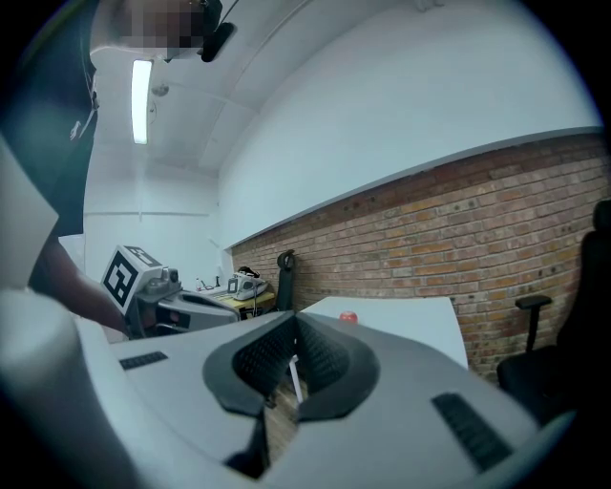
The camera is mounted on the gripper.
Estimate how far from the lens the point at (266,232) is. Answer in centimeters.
approx. 162.2 centimetres
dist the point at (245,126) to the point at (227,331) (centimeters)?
approx. 255.7 centimetres
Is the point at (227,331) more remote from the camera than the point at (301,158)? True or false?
false
